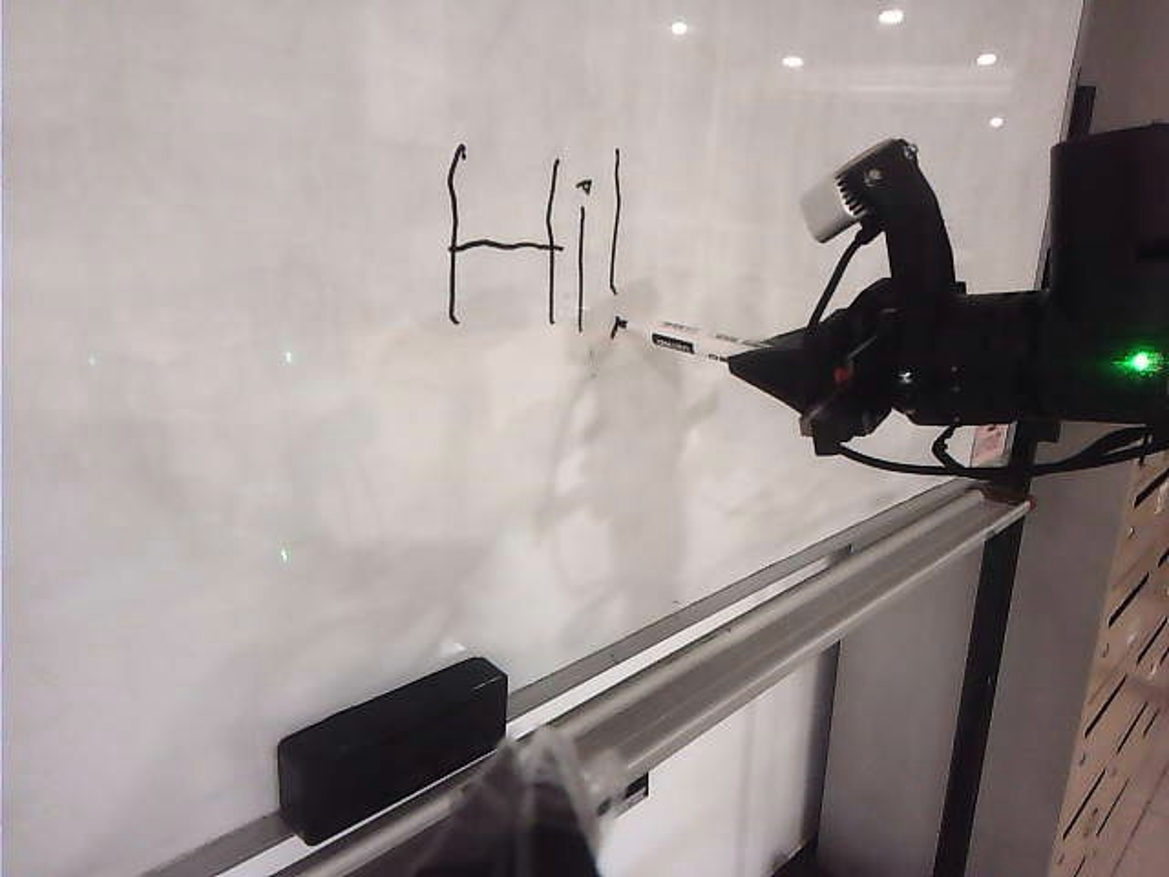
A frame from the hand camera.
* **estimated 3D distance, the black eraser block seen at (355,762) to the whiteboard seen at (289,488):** 14 cm
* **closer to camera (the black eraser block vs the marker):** The black eraser block
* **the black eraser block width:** 5 cm
